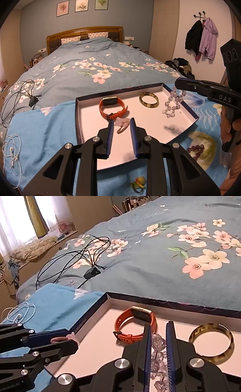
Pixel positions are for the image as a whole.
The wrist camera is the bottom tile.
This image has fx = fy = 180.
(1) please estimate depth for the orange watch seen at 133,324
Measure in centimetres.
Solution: 30.3
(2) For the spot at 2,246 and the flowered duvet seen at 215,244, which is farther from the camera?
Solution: spot at 2,246
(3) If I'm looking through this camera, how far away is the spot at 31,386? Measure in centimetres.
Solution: 13.3
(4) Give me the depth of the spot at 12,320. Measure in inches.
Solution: 17.9
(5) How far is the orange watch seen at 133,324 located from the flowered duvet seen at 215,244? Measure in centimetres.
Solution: 43.8
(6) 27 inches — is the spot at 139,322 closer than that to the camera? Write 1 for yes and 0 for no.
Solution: 1
